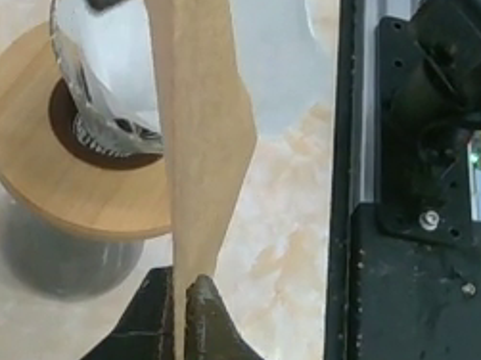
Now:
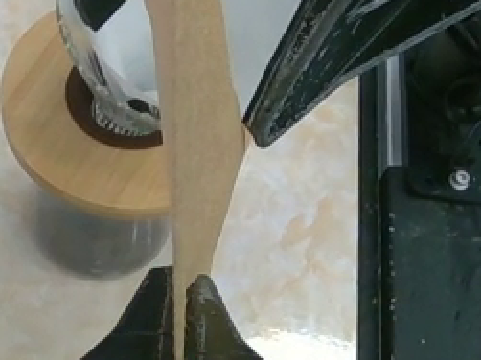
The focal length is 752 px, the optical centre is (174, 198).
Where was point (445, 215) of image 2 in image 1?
[414, 254]
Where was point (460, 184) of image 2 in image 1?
[430, 225]
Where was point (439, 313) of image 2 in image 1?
[404, 352]
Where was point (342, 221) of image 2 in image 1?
[312, 254]
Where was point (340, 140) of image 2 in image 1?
[313, 174]
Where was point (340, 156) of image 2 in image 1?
[313, 189]
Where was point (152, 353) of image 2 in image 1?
on the gripper
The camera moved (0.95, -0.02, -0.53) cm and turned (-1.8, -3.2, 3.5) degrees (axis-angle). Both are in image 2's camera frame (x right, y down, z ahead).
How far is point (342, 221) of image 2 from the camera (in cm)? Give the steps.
Same point in image 1: (312, 254)
Lens distortion: small
Without the rotation = (312, 254) rotated by (1.8, 3.2, -3.5) degrees = (358, 221)
Disparity in x = 358 - 342 = 16 px
Pixels from centre = 358 - 174 = 184 px
Depth = (focal length · move right - pixels from centre · move ahead) / disparity = (752 · 0.95 - 184 · (-0.53)) / 16 = (714.4 - (-97.52)) / 16 = 811.92 / 16 = 50.7 cm
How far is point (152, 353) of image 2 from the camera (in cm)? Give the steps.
Same point in image 1: it moves with the camera, so can't triangulate
Depth by eye ≈ 10.1 cm
